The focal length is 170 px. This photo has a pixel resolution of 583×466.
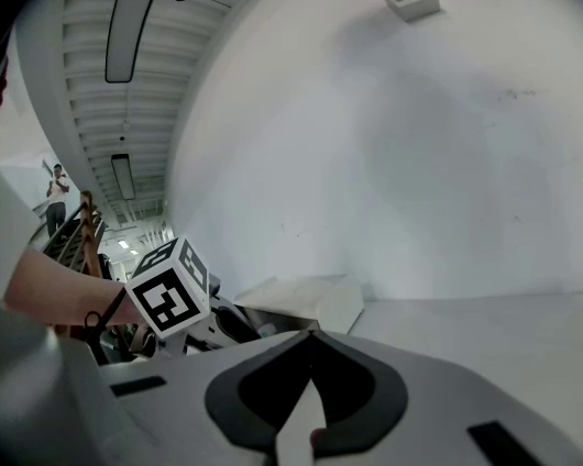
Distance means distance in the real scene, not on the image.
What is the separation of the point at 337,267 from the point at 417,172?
10.28 inches

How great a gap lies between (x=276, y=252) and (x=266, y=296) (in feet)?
0.703

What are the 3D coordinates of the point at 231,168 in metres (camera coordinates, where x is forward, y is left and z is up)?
(0.658, 0.248, 0.264)

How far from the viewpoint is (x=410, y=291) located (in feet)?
0.856

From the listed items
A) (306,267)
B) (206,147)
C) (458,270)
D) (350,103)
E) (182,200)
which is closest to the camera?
(458,270)

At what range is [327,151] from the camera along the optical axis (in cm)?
34.5

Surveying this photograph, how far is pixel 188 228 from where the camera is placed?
1.405 meters

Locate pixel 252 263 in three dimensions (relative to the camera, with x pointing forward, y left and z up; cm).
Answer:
(65.9, 15.8, -12.0)

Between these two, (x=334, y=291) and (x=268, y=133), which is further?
(x=268, y=133)

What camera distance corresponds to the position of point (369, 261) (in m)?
0.317

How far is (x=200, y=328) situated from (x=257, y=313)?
0.554ft

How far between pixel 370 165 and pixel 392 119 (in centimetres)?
9.6

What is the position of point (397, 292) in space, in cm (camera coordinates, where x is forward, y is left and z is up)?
(28.0, -21.1, -11.9)

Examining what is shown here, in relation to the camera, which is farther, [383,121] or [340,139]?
[340,139]

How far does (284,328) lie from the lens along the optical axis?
272mm

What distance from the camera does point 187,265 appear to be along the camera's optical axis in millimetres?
154

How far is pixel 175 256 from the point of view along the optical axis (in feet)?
0.452

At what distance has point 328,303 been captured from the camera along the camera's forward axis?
0.222 metres

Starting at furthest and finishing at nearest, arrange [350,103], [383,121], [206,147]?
[206,147] → [350,103] → [383,121]

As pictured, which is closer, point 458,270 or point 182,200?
point 458,270

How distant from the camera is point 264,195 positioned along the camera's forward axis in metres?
0.526

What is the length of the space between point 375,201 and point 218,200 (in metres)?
0.739

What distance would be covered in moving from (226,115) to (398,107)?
27.52 inches
